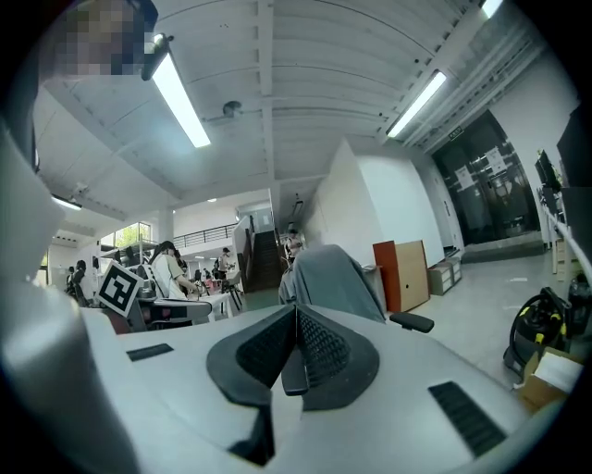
What depth would a depth sensor at the camera report for the point at 401,140 (metres)? Somewhere near 2.17 meters.
Between the point at 320,148 and the point at 387,201, which is nearer the lens? the point at 387,201
How far does the camera sit from the point at 367,235 (metres)? I'd estimate 2.08 meters.
Note to self: check how much farther the point at 363,247 is from the camera than the point at 334,112. Report lengths in metres. I'd say 0.72 meters.
From where this photo was taken, how far away is the point at 220,162 (metres)? 2.09 meters or so.
